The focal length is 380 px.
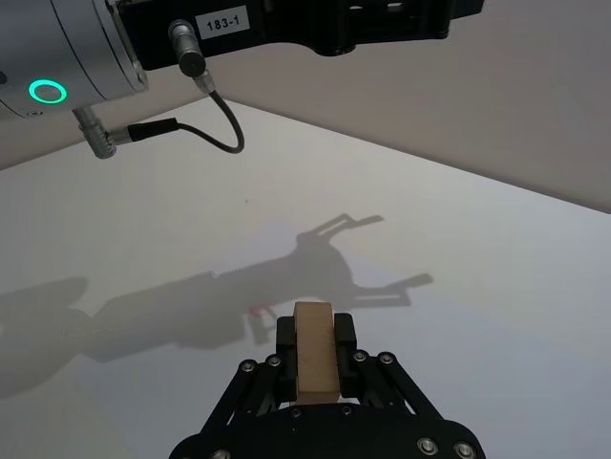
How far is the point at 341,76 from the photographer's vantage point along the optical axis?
489 millimetres

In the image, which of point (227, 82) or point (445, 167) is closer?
point (445, 167)

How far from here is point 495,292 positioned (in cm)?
29.4

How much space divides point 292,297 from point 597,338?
8.57 inches

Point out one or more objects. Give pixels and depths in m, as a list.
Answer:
- stamp (315, 367): 0.153 m

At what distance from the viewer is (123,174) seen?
50.2cm

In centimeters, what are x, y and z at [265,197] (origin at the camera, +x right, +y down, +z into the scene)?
(-4.2, -3.6, 42.3)

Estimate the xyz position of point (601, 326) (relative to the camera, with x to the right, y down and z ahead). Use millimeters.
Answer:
(212, 68, 264)

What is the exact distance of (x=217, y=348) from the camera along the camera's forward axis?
0.270 m

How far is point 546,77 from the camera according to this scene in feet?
1.100

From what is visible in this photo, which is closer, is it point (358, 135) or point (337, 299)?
point (337, 299)

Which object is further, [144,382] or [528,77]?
[528,77]

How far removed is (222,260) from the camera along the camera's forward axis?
34.5cm

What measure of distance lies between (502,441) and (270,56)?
0.539m

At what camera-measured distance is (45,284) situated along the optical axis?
1.118ft

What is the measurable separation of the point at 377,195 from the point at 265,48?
308 mm

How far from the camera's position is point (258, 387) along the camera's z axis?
13.4 centimetres

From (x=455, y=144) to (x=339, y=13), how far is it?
1.058 ft
